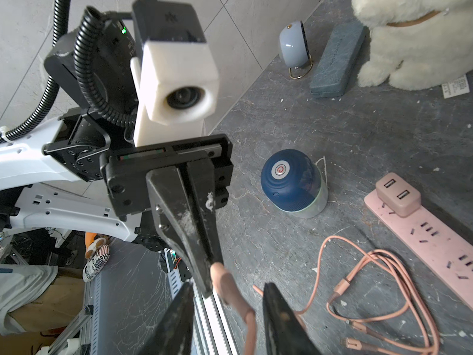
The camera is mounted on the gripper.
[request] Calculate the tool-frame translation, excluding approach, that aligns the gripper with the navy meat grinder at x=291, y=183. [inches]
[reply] 3.3 in right / 1.9 in down
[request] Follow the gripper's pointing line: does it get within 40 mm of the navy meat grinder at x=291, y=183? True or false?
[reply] false
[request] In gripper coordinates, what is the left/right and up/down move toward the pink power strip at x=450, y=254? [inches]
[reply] 9.8 in right / 3.4 in down
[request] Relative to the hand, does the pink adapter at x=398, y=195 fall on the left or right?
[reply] right
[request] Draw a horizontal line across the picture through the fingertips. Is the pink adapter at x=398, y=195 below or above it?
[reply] above
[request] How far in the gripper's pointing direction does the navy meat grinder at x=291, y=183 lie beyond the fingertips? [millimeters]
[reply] 189 mm
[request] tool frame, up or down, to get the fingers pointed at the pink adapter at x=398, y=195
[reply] down
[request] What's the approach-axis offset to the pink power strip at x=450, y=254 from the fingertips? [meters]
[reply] 0.106 m
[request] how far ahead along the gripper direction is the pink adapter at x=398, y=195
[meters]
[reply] 0.143 m
